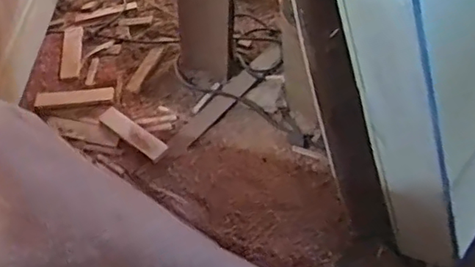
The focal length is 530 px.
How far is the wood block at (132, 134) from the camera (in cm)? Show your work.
Endpoints: (102, 113), (163, 156)
True size ≈ 17.0 cm
Size in the image = sqrt((163 - 102)^2 + (156 - 113)^2) = 75 px
Depth = focal length * true size / size in the image = 530 * 17.0 / 75 = 120.1 cm
